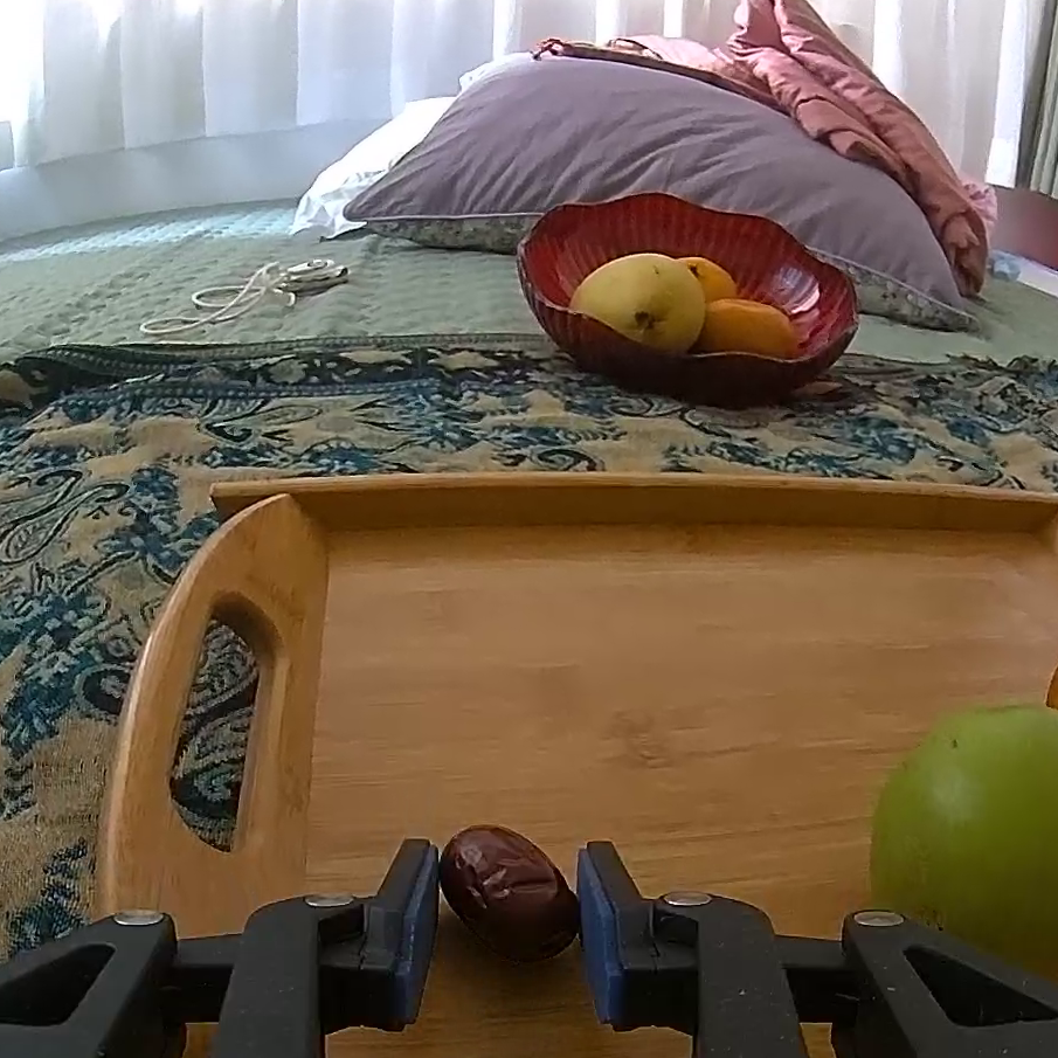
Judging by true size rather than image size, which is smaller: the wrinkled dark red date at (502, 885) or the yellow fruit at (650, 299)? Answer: The wrinkled dark red date.
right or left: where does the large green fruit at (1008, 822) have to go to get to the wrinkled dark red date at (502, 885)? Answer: Left.
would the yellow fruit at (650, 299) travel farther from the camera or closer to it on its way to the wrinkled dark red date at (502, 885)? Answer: Closer.
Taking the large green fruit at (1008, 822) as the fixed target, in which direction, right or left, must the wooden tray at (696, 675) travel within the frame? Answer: Right.
